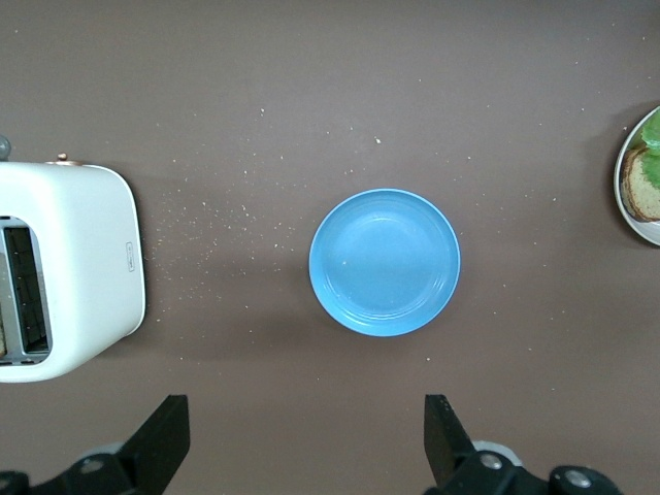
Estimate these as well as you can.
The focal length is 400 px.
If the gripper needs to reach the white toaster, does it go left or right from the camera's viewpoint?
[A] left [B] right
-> A
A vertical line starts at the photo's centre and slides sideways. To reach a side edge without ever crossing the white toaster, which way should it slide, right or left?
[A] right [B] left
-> A
